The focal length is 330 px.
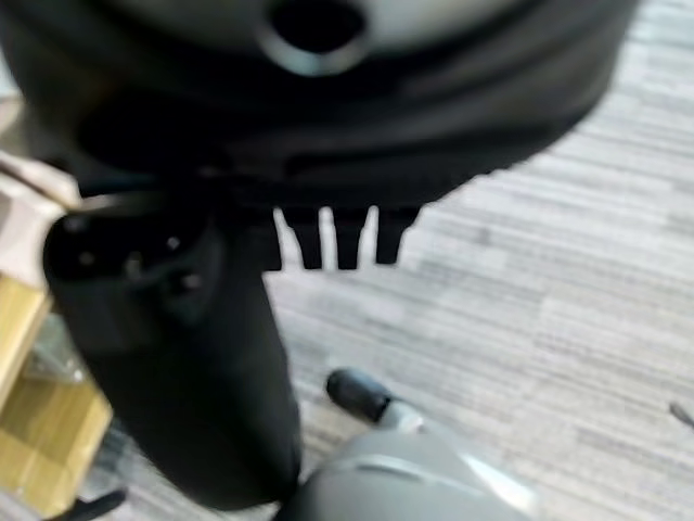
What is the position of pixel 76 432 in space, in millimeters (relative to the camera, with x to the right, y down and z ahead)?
(-413, 248, 494)

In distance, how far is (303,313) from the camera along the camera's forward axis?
0.59 m

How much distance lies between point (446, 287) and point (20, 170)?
1.955 feet

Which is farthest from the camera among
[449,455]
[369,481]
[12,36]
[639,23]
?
[639,23]

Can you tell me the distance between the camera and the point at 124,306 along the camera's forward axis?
0.214 ft

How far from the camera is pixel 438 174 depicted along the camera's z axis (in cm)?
6.4

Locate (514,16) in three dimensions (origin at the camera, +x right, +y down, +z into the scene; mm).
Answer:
(22, -33, 43)

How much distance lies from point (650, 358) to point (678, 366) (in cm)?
3.9

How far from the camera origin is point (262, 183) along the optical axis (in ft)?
0.21

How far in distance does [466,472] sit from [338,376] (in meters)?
0.39

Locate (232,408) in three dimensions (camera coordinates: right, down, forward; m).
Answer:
(-0.032, 0.039, 0.091)

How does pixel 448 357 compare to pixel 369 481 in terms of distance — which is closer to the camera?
pixel 369 481

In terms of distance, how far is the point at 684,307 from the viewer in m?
0.49

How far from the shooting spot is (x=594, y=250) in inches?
21.06

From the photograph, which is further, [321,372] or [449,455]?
[321,372]

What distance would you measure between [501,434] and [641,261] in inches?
13.91

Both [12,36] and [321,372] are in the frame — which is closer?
[12,36]

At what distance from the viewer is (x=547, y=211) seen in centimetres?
56.4

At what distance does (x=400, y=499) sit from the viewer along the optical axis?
111 mm

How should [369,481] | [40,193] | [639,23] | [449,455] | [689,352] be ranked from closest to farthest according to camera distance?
[369,481]
[449,455]
[40,193]
[689,352]
[639,23]

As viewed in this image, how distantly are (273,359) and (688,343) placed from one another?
25.87 inches

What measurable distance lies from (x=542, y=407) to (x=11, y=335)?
2.281 ft

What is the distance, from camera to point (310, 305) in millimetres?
595
